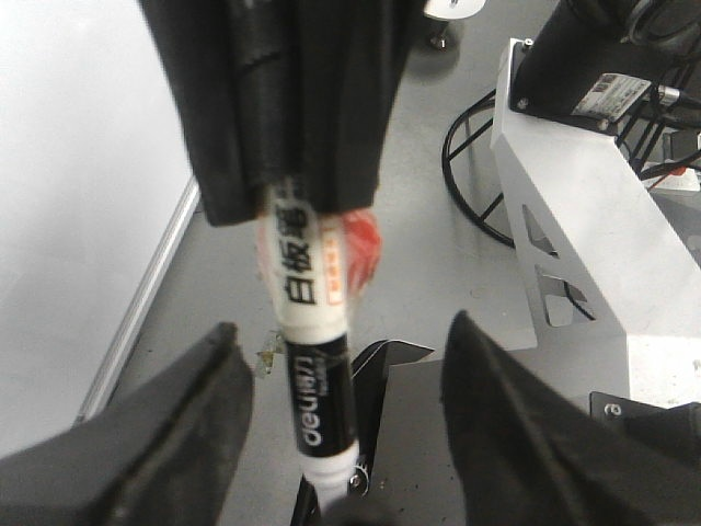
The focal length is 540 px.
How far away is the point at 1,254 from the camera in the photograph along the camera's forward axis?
31.1 cm

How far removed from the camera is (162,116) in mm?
420

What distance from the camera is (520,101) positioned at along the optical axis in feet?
1.502

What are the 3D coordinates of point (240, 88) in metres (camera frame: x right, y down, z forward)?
(-0.019, -0.026, 0.092)

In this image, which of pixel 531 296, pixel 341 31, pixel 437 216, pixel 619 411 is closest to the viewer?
pixel 341 31

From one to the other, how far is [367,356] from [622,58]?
0.751m

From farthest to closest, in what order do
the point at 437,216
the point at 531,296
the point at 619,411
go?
the point at 437,216, the point at 531,296, the point at 619,411

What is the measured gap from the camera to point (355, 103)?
0.091 metres

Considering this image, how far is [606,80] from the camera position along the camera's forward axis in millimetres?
423

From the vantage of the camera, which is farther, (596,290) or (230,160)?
(596,290)

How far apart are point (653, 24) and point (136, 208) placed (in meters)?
0.390

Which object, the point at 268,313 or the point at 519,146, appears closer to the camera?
the point at 519,146

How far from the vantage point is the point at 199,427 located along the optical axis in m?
0.084

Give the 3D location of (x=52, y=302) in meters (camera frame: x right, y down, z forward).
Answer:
(-0.189, 0.040, 0.341)

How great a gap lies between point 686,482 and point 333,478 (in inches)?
2.90

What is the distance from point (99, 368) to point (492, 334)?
3.136 ft

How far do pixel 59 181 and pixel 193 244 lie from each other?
82.7 cm

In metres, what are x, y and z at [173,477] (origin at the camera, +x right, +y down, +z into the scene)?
(-0.025, 0.033, 0.076)

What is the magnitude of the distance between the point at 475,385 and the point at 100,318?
1.100 feet

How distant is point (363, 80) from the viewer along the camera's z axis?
3.55 inches

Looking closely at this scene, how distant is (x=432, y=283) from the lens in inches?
48.08

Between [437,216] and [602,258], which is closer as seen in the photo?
[602,258]

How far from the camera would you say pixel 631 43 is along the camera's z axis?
391 mm
